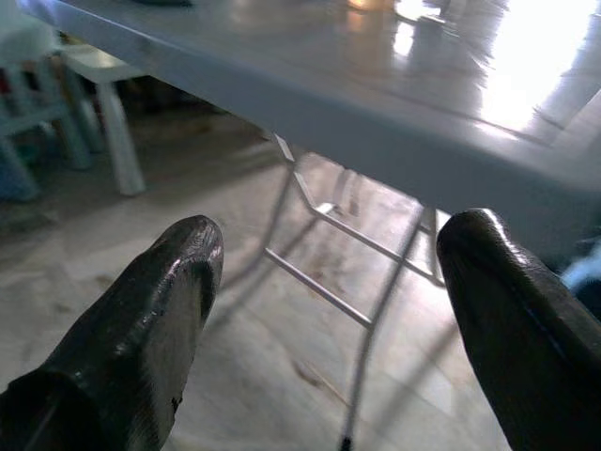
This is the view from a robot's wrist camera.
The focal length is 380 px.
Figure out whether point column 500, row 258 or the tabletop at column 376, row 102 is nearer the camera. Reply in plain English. Of the tabletop at column 376, row 102 and point column 500, row 258, the one in front from the camera's view is point column 500, row 258.
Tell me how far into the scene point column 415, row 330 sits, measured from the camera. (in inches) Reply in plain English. In camera coordinates, point column 415, row 330 has a depth of 38.1 in.
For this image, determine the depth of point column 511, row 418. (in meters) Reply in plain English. Measured from the camera, point column 511, row 418 is 0.072 m away.
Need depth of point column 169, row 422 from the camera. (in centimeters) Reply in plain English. Point column 169, row 422 has a depth from the camera of 7.3 cm.
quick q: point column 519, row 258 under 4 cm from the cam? no
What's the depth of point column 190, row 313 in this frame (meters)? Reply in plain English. The distance from the camera to point column 190, row 313 is 0.080 m.
